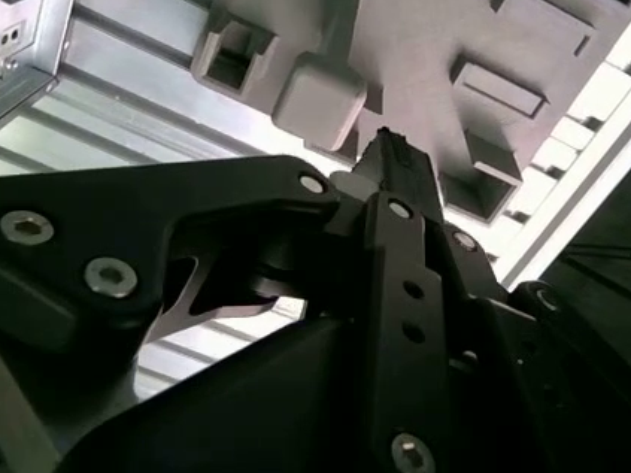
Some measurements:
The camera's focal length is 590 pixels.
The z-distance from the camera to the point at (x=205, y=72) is 318 mm.
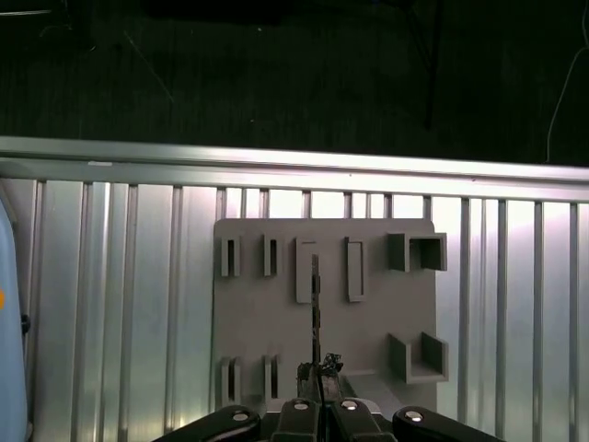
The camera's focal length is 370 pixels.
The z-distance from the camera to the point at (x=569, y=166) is 367 mm.
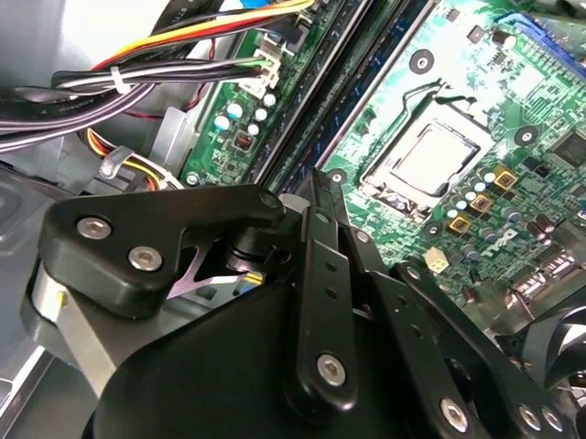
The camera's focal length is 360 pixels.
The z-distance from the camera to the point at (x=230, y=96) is 188 mm.
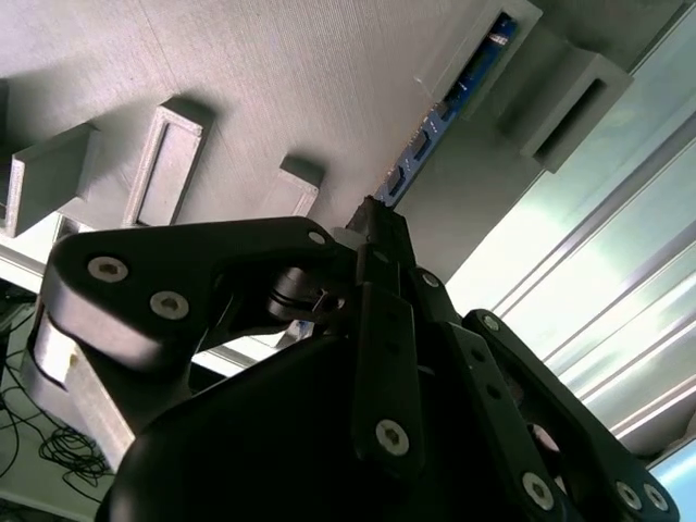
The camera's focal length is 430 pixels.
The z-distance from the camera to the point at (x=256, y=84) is 153 mm.
